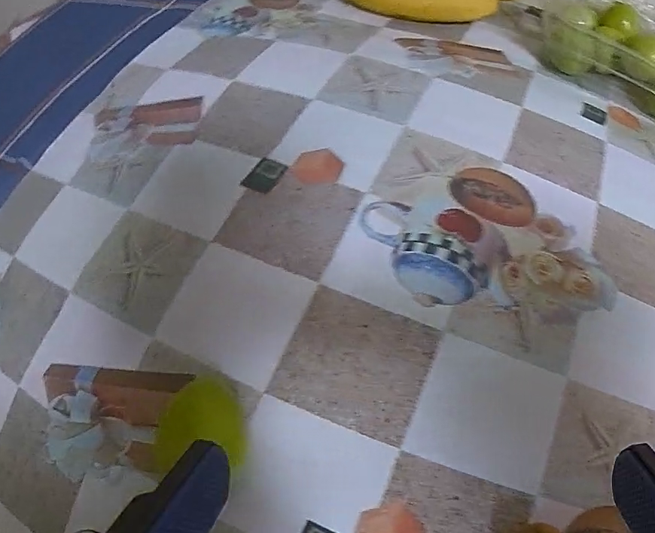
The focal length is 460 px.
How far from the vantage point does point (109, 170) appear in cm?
28.8

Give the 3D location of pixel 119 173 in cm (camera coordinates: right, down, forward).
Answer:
(-14.2, -6.4, 28.6)

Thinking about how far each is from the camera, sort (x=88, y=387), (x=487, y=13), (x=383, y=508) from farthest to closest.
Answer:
(x=487, y=13) → (x=88, y=387) → (x=383, y=508)

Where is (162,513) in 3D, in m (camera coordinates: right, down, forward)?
(-0.035, 0.047, 0.078)

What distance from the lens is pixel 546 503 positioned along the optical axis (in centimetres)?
17.2

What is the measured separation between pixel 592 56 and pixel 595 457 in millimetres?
306

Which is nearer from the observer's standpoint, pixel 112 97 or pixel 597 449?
pixel 597 449

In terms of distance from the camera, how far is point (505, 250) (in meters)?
0.239

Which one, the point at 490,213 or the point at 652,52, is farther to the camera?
the point at 652,52

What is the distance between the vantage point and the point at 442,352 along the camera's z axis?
214 millimetres

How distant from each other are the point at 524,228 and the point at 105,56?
390 millimetres

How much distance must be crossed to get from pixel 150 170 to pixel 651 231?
328 millimetres

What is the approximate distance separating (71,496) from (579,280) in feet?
0.963

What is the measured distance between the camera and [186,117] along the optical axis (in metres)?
0.307

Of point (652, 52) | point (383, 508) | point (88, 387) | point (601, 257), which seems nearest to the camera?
point (383, 508)

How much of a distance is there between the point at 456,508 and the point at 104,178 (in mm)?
286

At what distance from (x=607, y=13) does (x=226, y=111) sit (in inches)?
13.84

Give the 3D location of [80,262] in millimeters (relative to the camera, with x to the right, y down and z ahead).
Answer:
(-151, -5, 252)

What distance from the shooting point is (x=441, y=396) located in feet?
0.664

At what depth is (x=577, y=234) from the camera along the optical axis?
9.64 inches

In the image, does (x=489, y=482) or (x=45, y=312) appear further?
(x=45, y=312)

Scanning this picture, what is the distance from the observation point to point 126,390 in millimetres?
211

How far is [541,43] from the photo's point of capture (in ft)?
1.172
